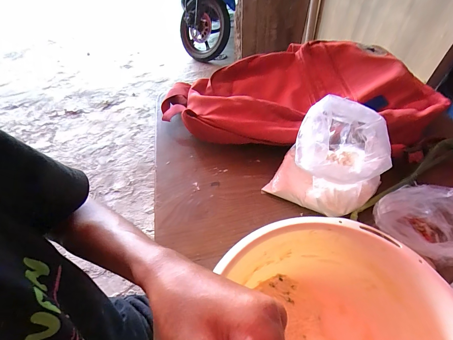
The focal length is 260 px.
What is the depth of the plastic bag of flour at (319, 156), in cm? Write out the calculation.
Edges: (368, 107), (308, 209)
Physical size ≈ 17.4 cm
Size in the image = √((368 − 308)² + (209 − 107)²) = 118 px
Depth = focal length × physical size / size in the image = 260 × 17.4 / 118 = 38.3 cm
